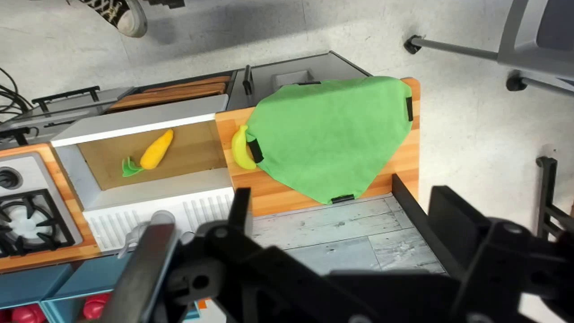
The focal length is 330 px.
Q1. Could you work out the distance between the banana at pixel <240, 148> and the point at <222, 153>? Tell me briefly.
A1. About 4.9 in apart.

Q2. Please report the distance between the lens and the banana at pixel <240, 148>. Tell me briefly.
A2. Close to 25.4 in.

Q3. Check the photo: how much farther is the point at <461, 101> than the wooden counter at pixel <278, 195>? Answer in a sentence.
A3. The point at <461, 101> is 25.5 in farther back.

